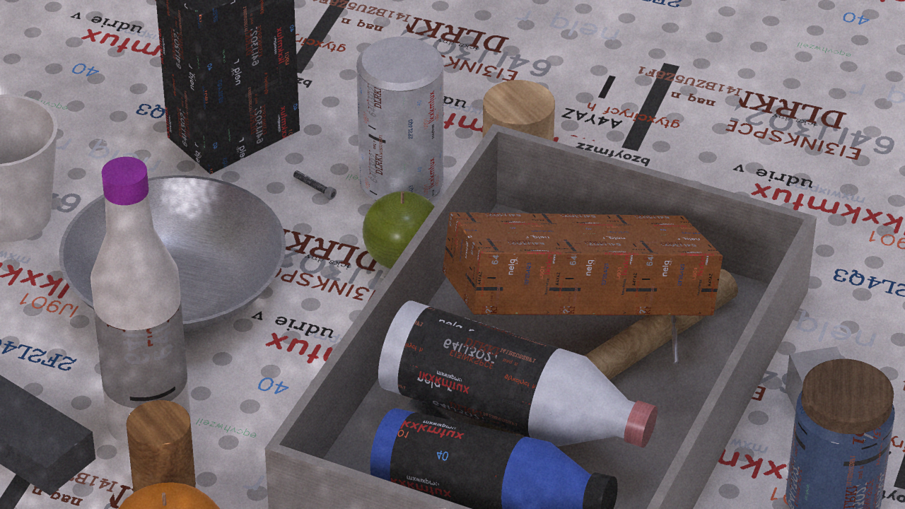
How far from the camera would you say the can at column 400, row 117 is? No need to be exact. 2.1 metres
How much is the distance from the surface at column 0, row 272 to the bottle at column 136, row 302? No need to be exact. 0.3 metres
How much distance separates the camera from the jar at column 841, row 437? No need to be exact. 1.8 metres
